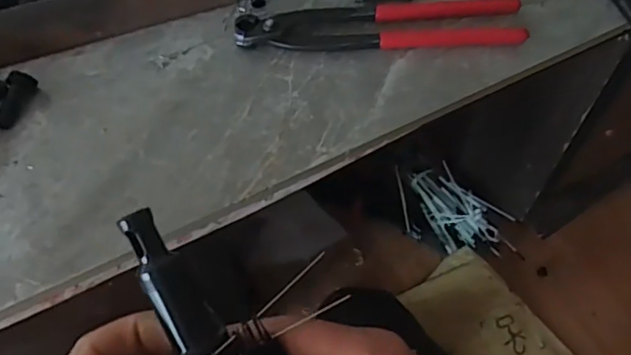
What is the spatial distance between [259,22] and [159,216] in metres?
0.155

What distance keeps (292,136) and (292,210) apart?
80.6cm

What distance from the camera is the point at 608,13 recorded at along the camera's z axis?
39.7 cm

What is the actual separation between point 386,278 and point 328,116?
82.1 centimetres

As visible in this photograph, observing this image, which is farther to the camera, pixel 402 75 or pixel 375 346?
pixel 402 75

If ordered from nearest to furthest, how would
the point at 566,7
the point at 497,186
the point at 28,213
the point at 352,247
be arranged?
the point at 28,213 < the point at 566,7 < the point at 497,186 < the point at 352,247

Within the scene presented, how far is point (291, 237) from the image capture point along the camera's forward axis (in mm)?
1166

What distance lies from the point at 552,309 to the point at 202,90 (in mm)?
952

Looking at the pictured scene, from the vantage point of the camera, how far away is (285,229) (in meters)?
1.163

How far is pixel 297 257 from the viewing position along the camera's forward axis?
1172 millimetres

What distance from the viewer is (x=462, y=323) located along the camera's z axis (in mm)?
1070

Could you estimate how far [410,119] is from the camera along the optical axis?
1.204 feet

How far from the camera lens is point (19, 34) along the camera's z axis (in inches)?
16.44

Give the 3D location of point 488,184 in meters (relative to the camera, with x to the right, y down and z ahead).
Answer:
(0.333, 0.013, 1.074)

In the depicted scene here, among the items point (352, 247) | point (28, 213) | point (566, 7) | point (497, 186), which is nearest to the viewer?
point (28, 213)

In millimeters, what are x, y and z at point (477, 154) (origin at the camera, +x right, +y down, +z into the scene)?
(316, -45, 1089)

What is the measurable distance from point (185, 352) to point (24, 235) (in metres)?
0.179

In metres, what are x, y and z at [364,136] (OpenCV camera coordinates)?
(0.032, -0.026, 0.361)

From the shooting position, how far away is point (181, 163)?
363 mm

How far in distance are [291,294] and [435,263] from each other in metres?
0.299

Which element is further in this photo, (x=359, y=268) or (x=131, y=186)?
(x=359, y=268)

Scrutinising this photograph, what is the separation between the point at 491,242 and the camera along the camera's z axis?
3.588 feet

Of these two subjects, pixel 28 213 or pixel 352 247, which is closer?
pixel 28 213
